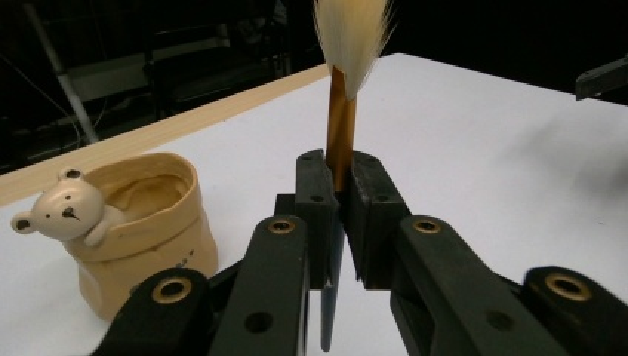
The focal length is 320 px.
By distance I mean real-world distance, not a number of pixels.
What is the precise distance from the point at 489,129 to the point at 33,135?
2020mm

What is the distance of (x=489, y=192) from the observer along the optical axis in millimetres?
298

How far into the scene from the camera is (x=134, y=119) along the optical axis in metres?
1.769

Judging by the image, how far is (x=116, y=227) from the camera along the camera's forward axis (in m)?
0.157

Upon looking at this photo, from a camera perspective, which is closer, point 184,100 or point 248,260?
point 248,260

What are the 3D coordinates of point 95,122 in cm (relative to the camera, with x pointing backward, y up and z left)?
(-162.4, 28.5, 111.2)

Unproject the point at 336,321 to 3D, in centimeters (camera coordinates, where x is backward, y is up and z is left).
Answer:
(-20.0, -8.9, -1.4)

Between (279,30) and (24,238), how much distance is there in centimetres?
159.4

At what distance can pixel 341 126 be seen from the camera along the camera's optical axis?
0.311 ft

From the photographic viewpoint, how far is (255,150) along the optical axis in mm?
353

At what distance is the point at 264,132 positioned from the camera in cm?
38.4

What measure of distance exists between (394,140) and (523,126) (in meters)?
0.170

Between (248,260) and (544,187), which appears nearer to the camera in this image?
(248,260)

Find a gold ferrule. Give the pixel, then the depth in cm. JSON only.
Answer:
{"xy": [341, 97], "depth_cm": 9.1}

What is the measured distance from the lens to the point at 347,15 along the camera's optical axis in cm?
7.9

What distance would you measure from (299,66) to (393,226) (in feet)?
5.052

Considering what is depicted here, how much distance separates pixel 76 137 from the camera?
1611mm

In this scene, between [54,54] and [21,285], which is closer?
[21,285]
